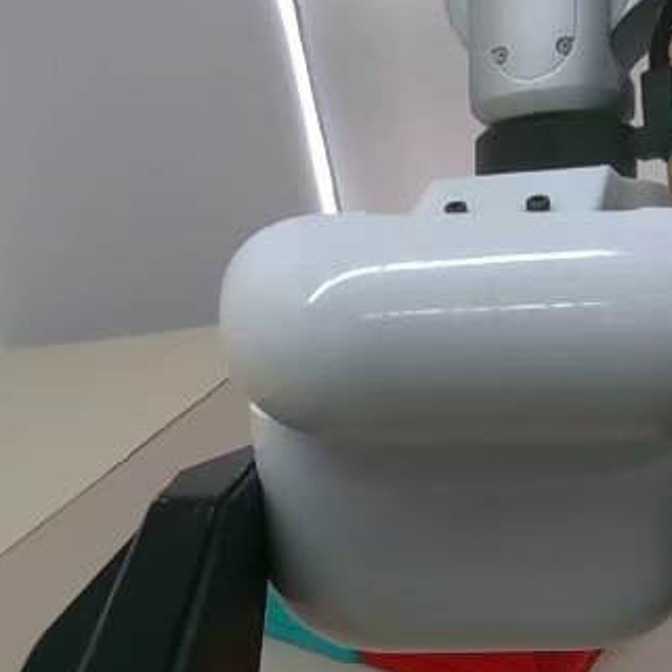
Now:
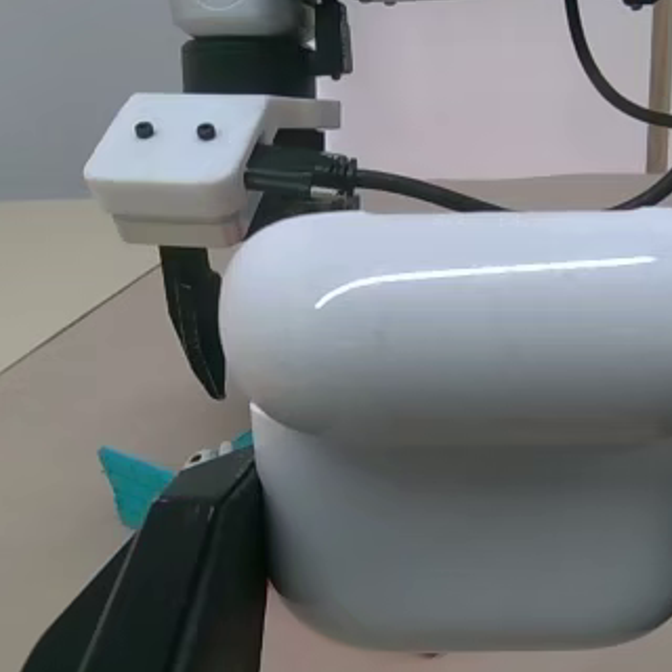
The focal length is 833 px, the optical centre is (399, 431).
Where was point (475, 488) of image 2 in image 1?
moved
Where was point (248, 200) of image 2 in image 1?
hidden
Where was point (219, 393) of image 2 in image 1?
hidden
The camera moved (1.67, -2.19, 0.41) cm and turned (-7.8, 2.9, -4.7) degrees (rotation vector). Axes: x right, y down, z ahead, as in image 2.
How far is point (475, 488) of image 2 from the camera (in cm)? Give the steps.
In image 1: it moved, so can't triangulate
Estimated depth ~ 8.3 cm
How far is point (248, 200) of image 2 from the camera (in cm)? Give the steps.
In image 1: hidden, so can't triangulate
Estimated depth ~ 23.9 cm
